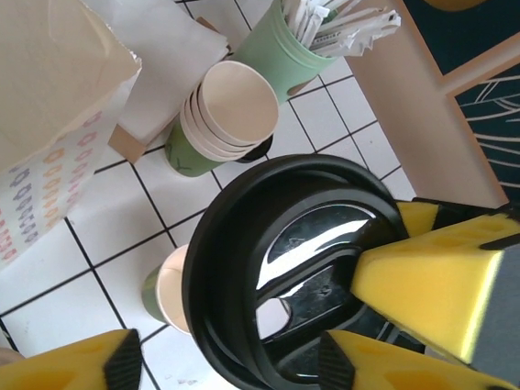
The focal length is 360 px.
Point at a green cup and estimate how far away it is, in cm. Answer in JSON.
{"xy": [270, 50], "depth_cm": 44.8}
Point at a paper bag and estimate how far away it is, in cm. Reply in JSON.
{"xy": [34, 78], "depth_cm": 26.9}
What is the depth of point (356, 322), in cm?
12.8
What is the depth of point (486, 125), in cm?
62.7
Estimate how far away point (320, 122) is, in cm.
63.2
